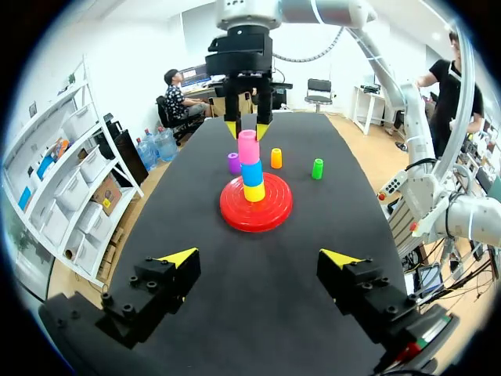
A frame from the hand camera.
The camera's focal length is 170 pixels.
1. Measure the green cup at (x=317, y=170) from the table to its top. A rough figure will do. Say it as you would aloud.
Five centimetres.
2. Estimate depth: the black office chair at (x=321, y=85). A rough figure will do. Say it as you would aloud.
One hundred eighty centimetres.
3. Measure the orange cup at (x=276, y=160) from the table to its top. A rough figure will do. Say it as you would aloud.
Five centimetres.
